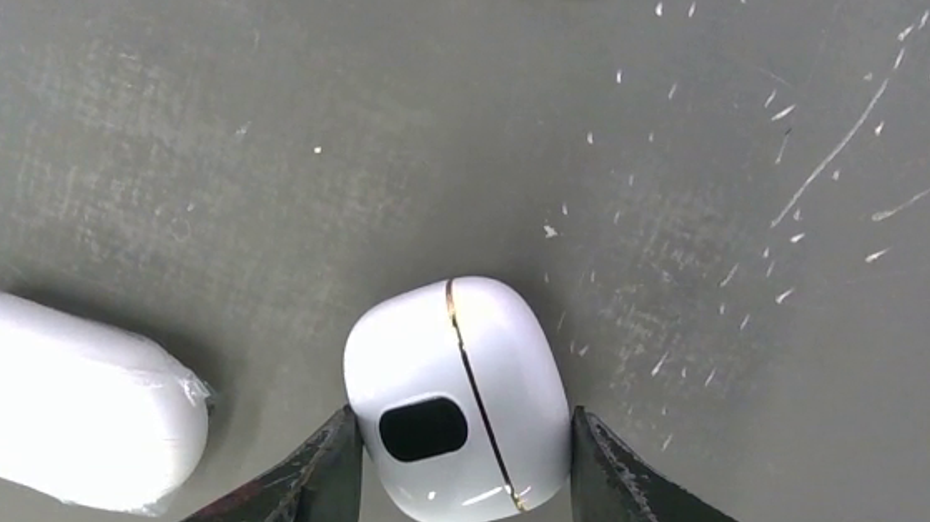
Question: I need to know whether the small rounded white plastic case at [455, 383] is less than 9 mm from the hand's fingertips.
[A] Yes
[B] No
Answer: B

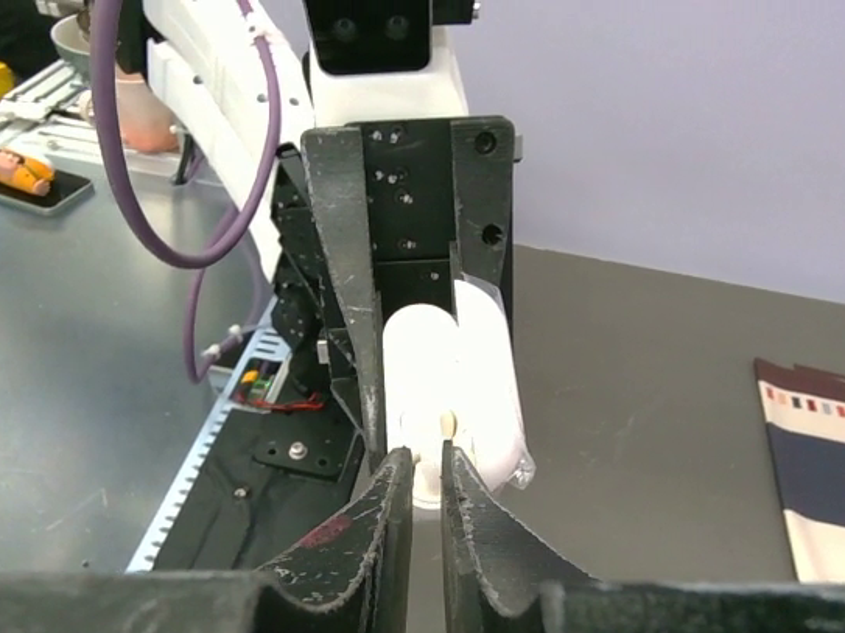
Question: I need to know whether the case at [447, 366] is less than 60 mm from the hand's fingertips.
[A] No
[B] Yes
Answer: B

